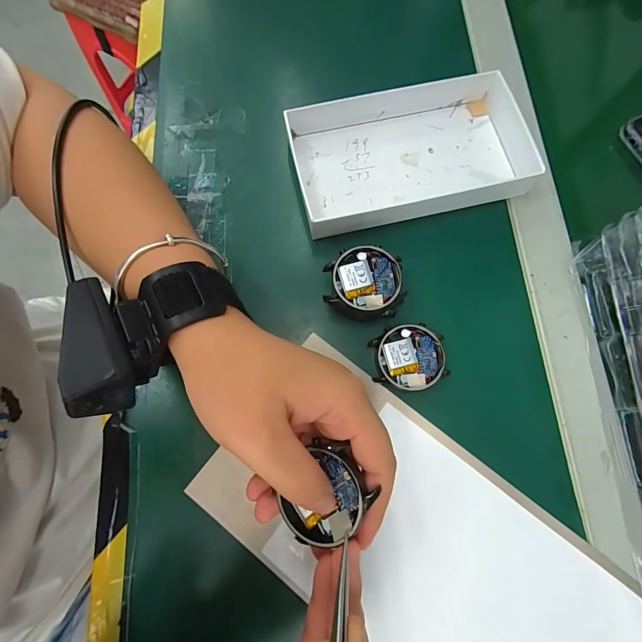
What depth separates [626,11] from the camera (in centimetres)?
51.3

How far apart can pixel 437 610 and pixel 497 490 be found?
79 millimetres

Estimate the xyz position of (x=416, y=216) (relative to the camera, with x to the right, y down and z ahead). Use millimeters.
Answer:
(73, -80, 250)

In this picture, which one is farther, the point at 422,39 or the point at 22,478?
the point at 422,39

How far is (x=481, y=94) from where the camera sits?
0.901 ft

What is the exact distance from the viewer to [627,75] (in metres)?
0.598

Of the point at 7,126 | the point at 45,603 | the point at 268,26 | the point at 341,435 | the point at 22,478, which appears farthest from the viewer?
the point at 268,26

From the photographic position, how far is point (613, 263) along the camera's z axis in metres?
0.222

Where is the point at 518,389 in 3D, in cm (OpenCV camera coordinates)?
(13.7, 4.7, 22.6)

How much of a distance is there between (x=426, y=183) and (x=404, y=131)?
0.051 metres

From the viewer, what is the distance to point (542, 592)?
19.6 centimetres

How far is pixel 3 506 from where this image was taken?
233 mm

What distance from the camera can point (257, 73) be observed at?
2.172 ft

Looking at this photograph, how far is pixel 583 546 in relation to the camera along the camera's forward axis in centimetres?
20.1

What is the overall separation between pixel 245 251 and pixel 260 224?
0.082 feet

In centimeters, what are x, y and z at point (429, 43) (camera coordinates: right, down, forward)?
(18.0, -46.2, 54.3)

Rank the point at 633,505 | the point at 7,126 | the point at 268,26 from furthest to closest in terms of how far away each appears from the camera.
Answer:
the point at 268,26 > the point at 633,505 > the point at 7,126

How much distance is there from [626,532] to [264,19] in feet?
2.460

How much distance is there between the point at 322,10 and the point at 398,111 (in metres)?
0.395

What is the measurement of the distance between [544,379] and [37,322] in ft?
1.514

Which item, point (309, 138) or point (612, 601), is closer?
point (612, 601)

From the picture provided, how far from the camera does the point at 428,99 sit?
0.873 feet
